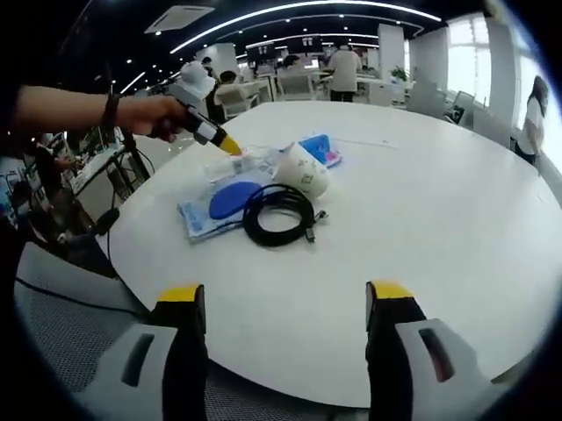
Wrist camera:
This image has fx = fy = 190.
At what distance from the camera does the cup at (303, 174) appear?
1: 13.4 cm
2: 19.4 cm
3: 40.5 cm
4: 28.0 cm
4
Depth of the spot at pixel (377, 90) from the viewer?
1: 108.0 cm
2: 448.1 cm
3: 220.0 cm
3
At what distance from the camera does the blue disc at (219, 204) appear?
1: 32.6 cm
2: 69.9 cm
1
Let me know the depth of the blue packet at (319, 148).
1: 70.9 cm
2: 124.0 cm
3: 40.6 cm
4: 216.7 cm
3
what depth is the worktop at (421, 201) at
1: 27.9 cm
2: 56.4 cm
1
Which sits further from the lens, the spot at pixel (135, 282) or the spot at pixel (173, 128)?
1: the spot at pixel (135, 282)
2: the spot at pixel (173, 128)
2
